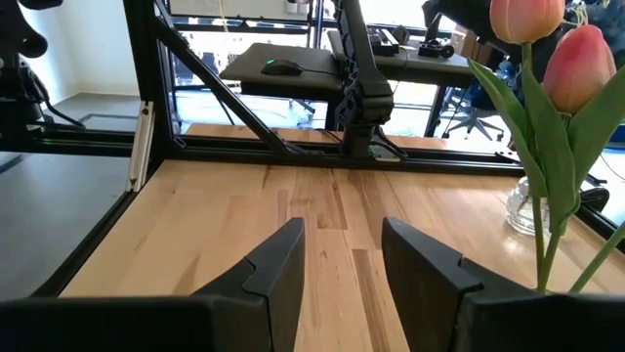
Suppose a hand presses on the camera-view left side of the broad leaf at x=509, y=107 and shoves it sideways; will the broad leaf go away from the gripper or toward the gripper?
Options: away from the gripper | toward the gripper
away from the gripper

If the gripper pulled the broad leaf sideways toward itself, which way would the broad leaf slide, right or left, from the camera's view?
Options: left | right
left

